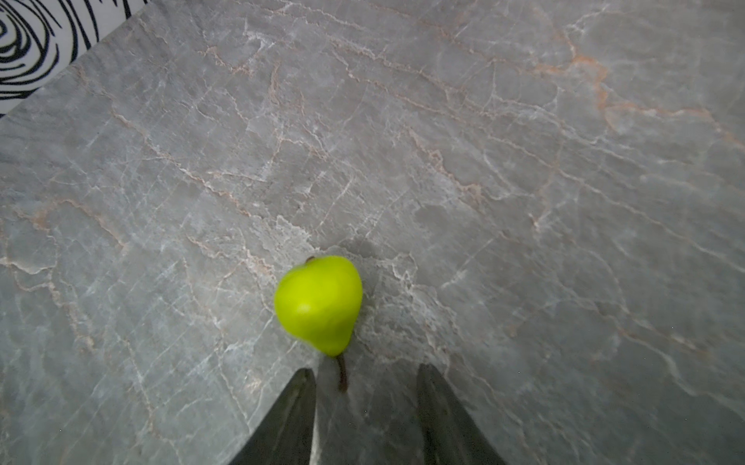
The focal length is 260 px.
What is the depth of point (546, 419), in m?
0.089
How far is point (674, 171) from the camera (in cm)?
10.5
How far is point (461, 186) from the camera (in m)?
0.118
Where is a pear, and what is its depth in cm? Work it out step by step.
Position in the image: (319, 289)
Opposite edges: (276, 313), (353, 326)
Size in pixels = √((353 − 276)² + (326 − 313)²) = 78 px
Real size ≈ 2.7 cm
Distance = focal length × real size ÷ size in pixels = 260 × 2.7 ÷ 78 = 9.0 cm
